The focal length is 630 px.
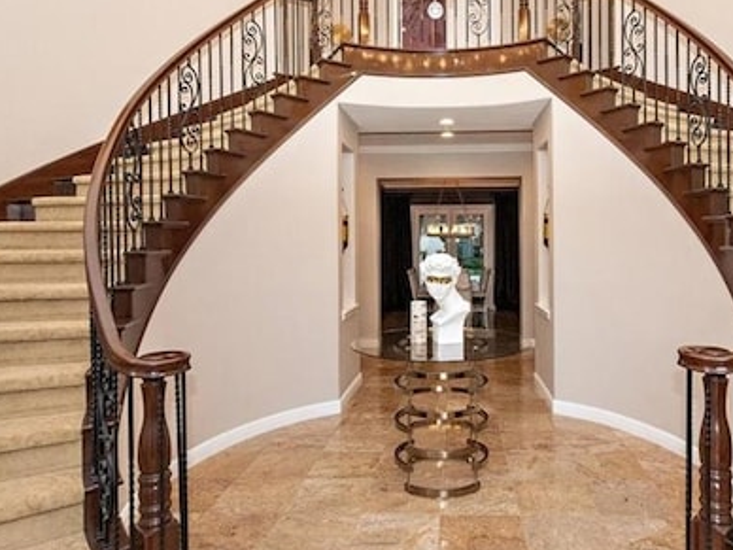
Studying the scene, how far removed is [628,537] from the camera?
295cm

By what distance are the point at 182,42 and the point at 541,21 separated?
13.8ft

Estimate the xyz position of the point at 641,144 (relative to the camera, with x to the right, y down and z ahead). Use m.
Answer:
(1.85, -0.88, 4.05)

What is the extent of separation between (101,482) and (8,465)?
410 mm

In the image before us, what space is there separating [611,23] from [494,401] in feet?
12.5

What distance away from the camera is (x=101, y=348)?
2385 mm

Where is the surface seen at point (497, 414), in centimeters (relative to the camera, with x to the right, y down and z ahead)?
(108, 113, 511)

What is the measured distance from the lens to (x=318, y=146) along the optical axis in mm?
5079

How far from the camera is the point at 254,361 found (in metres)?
4.77

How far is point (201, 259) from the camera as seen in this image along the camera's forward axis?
4.24 meters

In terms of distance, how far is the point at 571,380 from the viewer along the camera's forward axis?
4.96 metres

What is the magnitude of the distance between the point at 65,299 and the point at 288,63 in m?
3.77

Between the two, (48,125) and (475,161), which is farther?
(475,161)

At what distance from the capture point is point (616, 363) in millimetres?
4591

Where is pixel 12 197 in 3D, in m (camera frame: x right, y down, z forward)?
(-2.17, -0.49, 4.21)

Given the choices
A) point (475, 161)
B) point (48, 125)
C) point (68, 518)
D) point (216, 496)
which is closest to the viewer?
point (68, 518)

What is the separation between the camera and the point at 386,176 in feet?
26.0

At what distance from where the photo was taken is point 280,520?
3389 mm

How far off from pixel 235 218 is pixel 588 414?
303cm

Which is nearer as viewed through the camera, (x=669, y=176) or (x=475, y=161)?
(x=669, y=176)

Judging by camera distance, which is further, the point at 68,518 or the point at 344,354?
the point at 344,354

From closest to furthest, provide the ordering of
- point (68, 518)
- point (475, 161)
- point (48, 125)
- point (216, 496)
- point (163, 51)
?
point (68, 518) < point (216, 496) < point (48, 125) < point (163, 51) < point (475, 161)

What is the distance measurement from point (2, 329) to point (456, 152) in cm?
568
